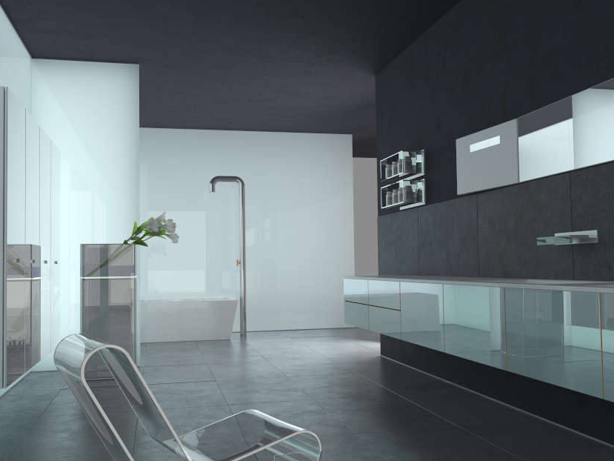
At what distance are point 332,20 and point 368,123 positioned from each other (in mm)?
5132

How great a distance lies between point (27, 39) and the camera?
7.38m

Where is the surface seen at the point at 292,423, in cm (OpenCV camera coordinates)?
(-11, 149, 506)

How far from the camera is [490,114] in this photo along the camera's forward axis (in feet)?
19.3

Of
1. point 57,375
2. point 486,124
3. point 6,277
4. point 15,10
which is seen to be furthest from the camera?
point 57,375

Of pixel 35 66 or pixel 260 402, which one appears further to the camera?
pixel 35 66

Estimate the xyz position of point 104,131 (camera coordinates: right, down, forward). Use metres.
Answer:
(-2.50, -1.22, 8.14)

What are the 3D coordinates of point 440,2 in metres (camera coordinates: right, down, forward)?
(1.32, -2.25, 6.49)

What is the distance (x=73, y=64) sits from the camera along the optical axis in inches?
319

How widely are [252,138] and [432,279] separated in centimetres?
765

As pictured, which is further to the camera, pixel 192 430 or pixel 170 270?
pixel 170 270

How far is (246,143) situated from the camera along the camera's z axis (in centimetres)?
1241

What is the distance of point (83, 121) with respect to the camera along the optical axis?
8084 millimetres

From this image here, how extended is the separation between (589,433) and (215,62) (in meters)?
6.03

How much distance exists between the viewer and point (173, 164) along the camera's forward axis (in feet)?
39.7

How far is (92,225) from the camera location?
8.04 m

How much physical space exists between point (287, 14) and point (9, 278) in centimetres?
376

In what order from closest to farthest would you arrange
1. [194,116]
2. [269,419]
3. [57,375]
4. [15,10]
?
[269,419]
[15,10]
[57,375]
[194,116]

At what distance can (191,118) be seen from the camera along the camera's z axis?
11.4 m

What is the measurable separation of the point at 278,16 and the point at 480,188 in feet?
9.07

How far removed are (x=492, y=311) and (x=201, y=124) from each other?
335 inches

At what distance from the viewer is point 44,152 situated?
21.3ft
